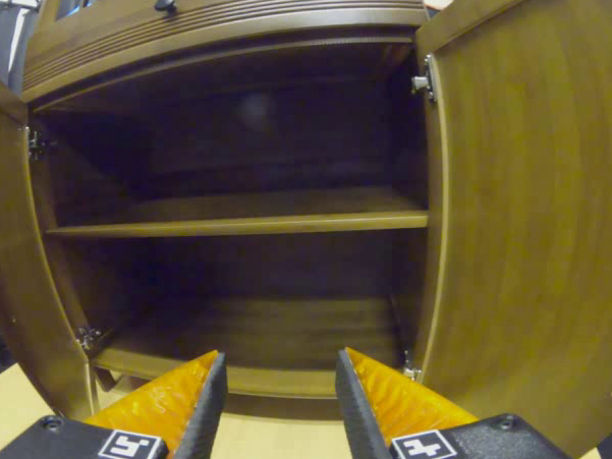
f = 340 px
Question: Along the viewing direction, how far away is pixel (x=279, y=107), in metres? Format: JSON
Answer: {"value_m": 0.611}

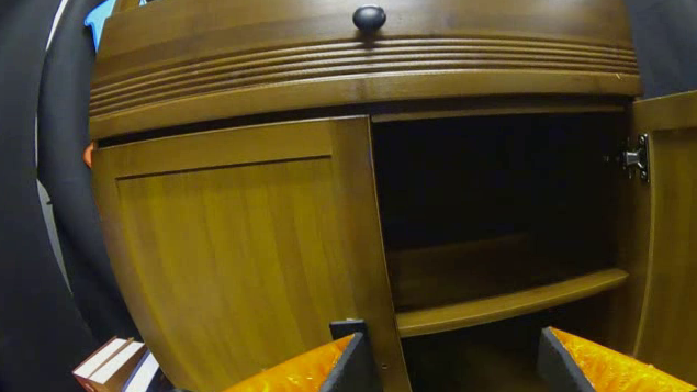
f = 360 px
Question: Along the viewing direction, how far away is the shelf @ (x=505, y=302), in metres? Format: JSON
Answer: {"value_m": 0.303}

